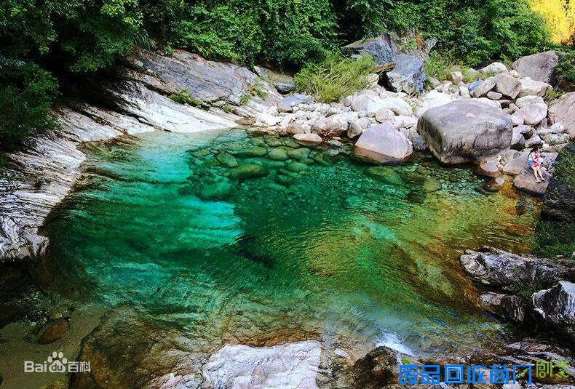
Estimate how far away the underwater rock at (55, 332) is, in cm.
360.7
